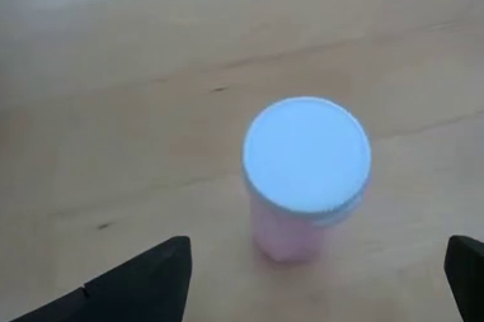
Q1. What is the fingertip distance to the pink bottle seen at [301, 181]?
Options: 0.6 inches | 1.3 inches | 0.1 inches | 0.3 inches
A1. 1.3 inches

